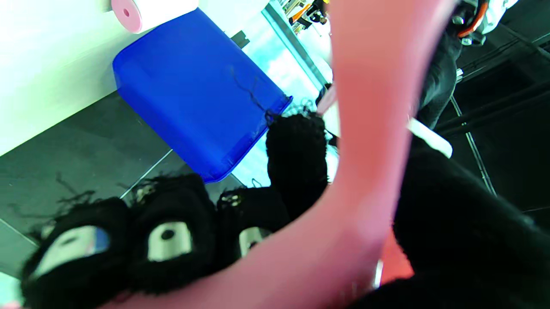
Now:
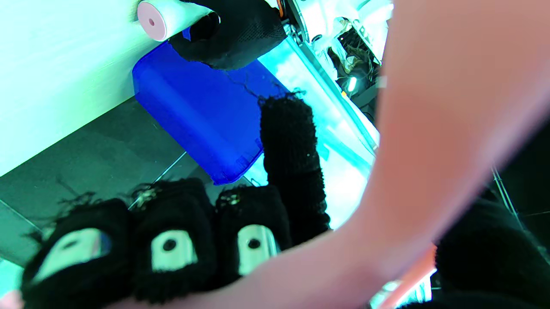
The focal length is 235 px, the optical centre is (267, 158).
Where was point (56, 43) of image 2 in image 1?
[18, 33]
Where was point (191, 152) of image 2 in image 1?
[178, 150]
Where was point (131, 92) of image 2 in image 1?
[112, 87]
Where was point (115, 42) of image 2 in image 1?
[89, 33]
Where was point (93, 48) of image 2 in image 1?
[64, 38]
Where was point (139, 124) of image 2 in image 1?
[123, 120]
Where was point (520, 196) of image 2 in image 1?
[509, 194]
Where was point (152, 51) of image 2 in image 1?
[132, 44]
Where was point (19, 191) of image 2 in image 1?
out of view
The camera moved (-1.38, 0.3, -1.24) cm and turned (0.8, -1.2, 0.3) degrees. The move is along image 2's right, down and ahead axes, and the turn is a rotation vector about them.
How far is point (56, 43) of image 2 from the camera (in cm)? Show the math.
In image 1: (18, 33)
Lens distortion: too large to triangulate
Estimated depth: about 21.7 cm
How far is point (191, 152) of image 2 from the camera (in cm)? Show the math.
In image 1: (178, 150)
Lens distortion: small
Without the rotation = (178, 150) rotated by (-0.8, 1.2, -0.3) degrees = (184, 154)
Shift in x = 184 - 191 = -7 px, too small to triangulate
Estimated depth: about 48.9 cm
